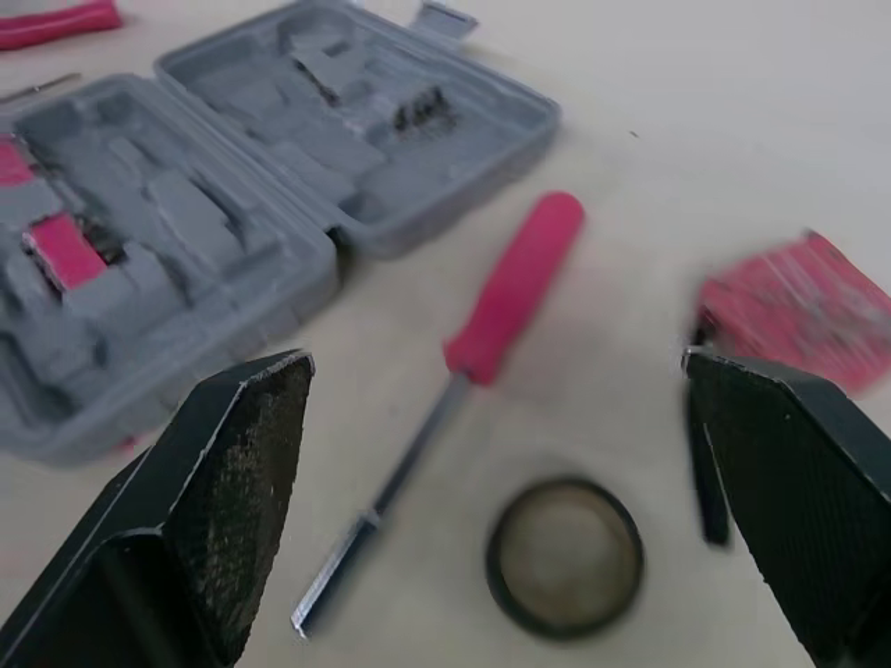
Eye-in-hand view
> What gripper opening do I need for the black tape roll at (565, 557)? A rough figure will do.
Roughly 5 cm.
> Depth of the black tape roll at (565, 557) from the viewer? A rough figure will do.
Roughly 16 cm.
